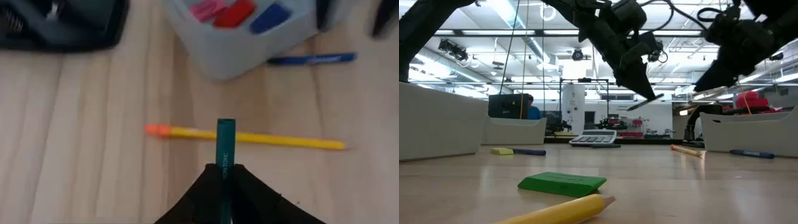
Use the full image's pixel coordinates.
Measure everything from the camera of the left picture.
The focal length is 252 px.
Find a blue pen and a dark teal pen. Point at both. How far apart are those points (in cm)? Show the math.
Blue pen: pixel (311, 59), depth ~ 24.6 cm
Dark teal pen: pixel (224, 152), depth ~ 10.0 cm
Difference across the image ~ 12.6 cm
Depth difference = 24.6 - 10.0 = 14.6 cm
Straight-line distance = sqrt(difference across the image**2 + depth difference**2) = sqrt(12.6**2 + 14.6**2) = 19.3 cm
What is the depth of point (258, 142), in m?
0.222
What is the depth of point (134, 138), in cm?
22.7
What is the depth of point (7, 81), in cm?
24.8
